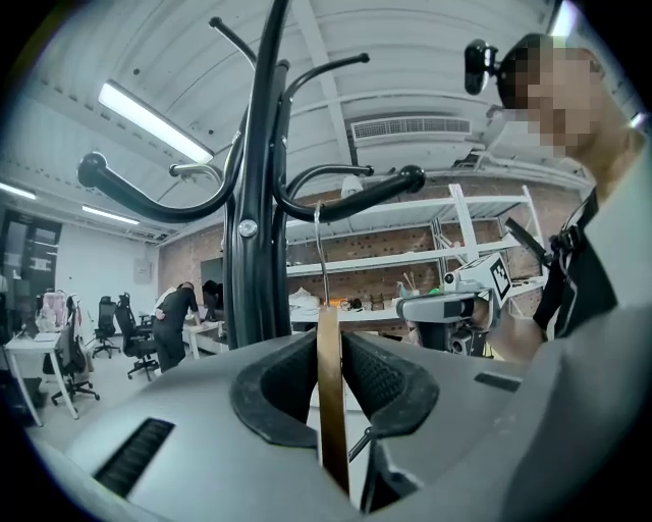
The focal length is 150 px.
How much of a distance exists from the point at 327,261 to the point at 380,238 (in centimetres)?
71.7

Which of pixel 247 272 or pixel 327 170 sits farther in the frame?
pixel 327 170

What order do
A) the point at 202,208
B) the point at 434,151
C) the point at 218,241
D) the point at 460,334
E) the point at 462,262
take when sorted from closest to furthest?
the point at 202,208, the point at 460,334, the point at 462,262, the point at 434,151, the point at 218,241

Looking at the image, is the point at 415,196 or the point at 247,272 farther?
the point at 415,196

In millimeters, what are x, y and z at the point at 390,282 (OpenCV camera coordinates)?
(733, 285, 1729)

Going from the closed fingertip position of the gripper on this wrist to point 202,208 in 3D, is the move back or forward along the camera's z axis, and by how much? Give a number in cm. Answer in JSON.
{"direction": "back", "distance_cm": 1.9}

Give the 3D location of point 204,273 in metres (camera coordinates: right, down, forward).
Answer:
(-1.871, 0.226, 1.949)

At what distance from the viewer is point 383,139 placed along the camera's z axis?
1.297 metres

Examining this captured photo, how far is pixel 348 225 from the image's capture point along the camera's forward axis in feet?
5.191

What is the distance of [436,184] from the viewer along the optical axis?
5.569ft

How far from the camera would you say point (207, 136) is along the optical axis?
115.1 cm

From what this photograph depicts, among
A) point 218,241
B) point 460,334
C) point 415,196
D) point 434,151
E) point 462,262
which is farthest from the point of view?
point 218,241

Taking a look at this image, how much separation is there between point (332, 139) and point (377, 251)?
4.770 ft

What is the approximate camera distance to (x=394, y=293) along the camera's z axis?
1704mm

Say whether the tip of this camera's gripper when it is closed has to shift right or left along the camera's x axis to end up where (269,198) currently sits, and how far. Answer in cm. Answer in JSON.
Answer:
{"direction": "left", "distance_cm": 5.2}

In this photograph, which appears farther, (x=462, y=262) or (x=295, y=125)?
(x=295, y=125)

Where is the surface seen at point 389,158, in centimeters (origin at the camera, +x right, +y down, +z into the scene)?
(69.4, -113.9, 149.8)

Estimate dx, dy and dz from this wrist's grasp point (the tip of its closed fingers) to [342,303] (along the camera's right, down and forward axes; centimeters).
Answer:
(12.7, 36.4, 129.6)

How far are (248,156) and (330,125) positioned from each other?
73.29 inches

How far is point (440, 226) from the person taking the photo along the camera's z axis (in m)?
1.549

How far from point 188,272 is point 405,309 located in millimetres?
4008

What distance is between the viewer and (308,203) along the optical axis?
7.223ft

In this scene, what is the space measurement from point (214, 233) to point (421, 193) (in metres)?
3.518

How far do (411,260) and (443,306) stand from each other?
108.2cm

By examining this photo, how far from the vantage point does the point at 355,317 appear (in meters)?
1.144

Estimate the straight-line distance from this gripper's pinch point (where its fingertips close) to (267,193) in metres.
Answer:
0.116

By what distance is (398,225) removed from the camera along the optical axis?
1.715 m
